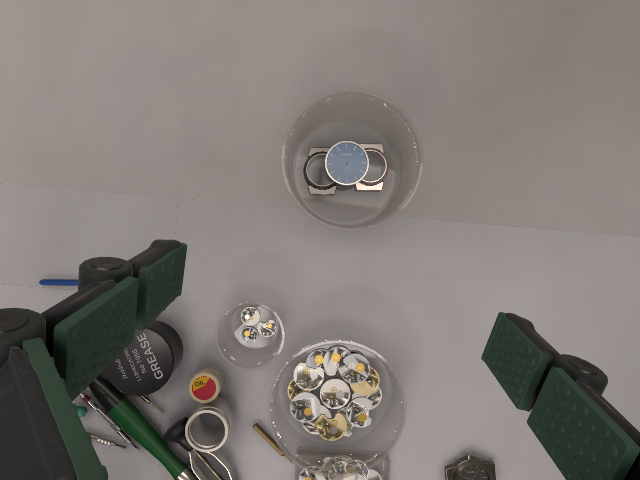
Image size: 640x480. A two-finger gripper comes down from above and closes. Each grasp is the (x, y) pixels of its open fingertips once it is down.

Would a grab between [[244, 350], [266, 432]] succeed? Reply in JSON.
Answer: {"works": false, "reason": "misses"}

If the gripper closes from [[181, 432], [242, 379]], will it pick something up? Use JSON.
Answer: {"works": true}

